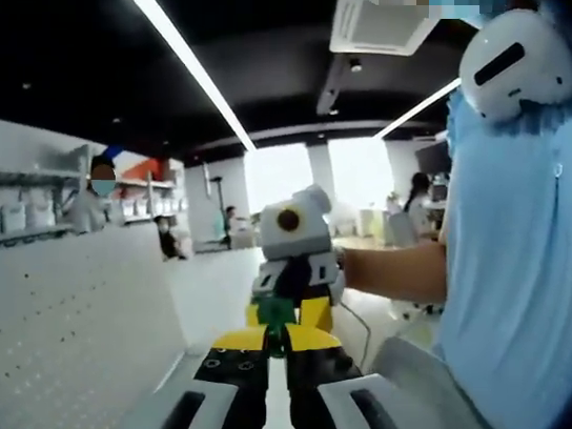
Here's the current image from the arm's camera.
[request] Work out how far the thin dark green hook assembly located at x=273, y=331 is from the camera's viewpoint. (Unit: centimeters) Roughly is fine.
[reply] 11
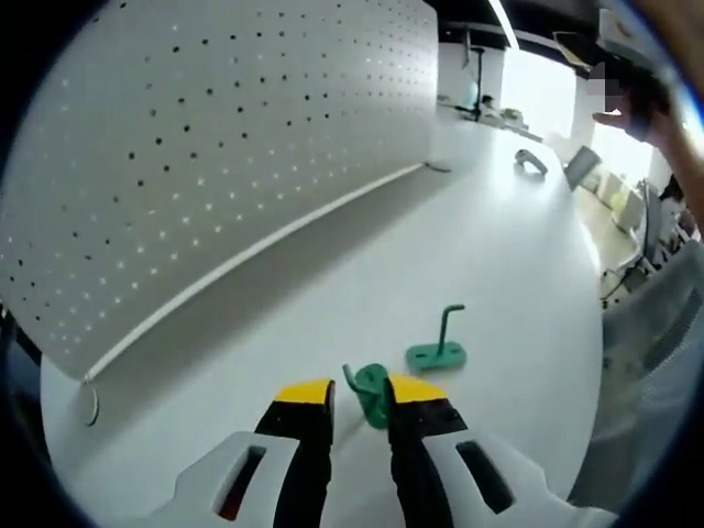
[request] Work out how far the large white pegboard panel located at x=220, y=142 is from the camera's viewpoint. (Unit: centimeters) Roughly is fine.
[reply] 16
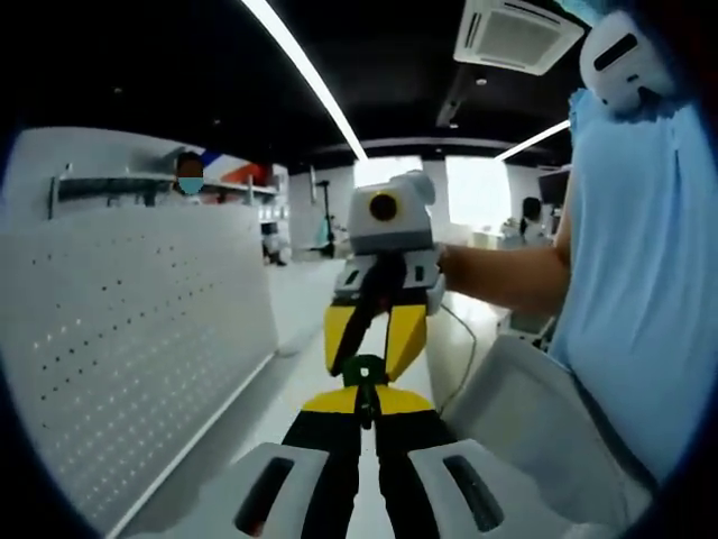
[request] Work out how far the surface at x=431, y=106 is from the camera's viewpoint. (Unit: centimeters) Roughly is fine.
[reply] 292
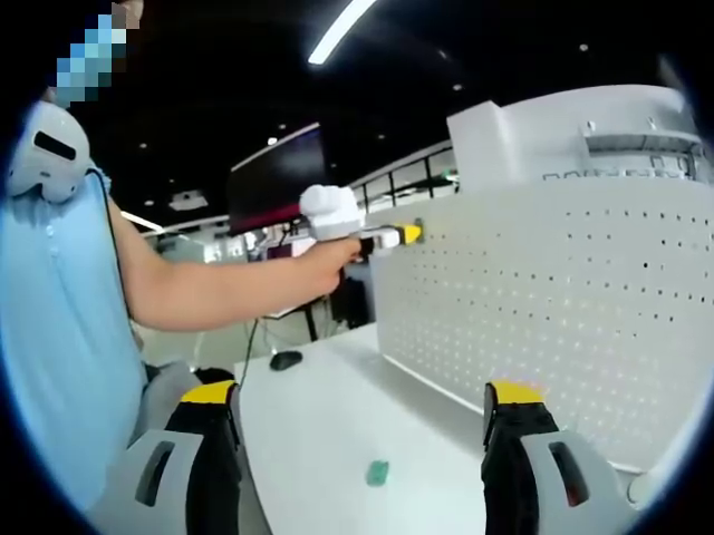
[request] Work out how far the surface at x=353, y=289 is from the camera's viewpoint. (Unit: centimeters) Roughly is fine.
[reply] 288
